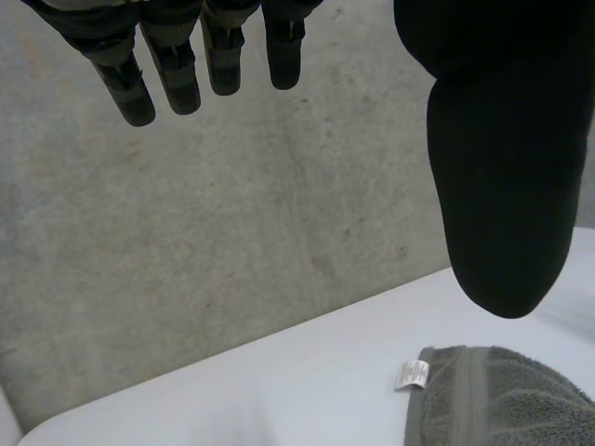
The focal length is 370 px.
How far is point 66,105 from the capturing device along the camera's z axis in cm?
59.0

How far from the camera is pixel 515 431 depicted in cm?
32.0

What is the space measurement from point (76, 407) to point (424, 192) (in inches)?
31.30

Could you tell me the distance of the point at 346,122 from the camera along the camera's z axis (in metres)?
0.727

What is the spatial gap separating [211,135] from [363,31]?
0.363 meters

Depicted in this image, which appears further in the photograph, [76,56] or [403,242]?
[403,242]

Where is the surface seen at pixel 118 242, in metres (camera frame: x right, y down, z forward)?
(-0.315, 0.028, 0.637)

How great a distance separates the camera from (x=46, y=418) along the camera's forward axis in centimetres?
63.6

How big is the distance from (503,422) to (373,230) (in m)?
0.470

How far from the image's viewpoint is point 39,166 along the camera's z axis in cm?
59.0

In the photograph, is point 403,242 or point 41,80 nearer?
point 41,80

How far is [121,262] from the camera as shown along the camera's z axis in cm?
64.3

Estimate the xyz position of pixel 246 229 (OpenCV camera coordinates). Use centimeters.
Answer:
(-9.8, 0.7, 69.9)

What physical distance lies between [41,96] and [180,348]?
1.618 feet

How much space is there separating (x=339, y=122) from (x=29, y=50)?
53.2cm

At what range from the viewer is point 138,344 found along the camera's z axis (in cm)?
66.8

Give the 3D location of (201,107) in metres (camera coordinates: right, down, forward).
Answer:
(-0.173, -0.212, 0.648)

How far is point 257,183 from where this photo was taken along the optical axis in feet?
2.274

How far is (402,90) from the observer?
29.57 inches

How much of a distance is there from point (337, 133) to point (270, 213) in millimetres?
209
